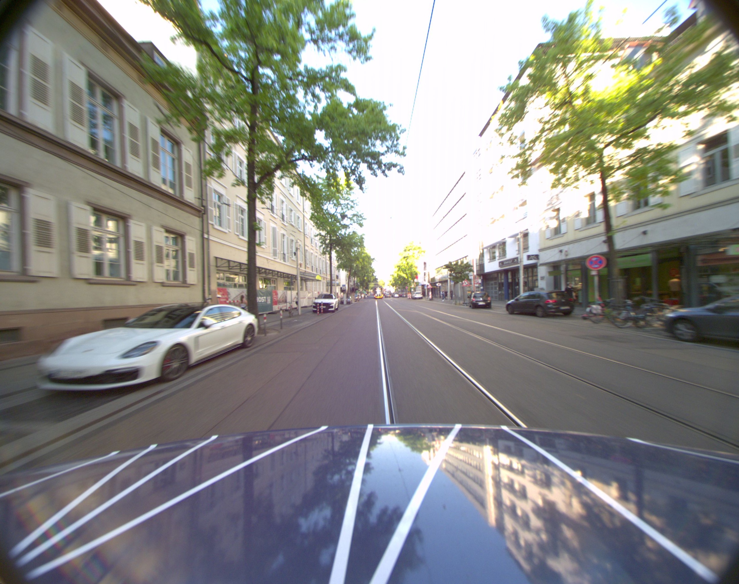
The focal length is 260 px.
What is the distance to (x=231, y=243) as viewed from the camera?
16851 millimetres

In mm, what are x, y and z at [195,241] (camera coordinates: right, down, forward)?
(-9121, -2765, 13494)

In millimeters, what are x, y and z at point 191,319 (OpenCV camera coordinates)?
(-4331, 581, 6246)

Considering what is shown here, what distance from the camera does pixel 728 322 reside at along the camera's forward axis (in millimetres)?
6290

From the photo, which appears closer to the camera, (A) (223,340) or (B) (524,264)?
(A) (223,340)

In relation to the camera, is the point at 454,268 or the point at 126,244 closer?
the point at 126,244

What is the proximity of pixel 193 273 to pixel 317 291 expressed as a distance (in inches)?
1079

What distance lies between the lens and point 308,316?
65.2 ft

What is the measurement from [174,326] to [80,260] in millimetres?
4435

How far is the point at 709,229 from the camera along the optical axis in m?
10.6

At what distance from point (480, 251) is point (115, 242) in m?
35.2

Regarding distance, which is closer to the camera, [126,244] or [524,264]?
[126,244]

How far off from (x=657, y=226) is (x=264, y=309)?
2355 centimetres

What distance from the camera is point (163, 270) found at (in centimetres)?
1131

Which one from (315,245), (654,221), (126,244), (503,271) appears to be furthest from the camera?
(315,245)

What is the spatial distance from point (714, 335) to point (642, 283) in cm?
1116

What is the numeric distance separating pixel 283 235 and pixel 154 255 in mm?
16440

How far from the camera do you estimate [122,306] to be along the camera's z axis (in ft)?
31.2

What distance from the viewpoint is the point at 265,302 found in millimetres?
20032

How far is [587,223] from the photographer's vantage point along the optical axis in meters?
16.9

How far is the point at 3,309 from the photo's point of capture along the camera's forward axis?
6491mm

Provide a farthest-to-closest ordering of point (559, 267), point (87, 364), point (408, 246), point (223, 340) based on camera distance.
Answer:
1. point (408, 246)
2. point (559, 267)
3. point (223, 340)
4. point (87, 364)

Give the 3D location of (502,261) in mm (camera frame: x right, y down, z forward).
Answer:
(14116, -3517, 27807)
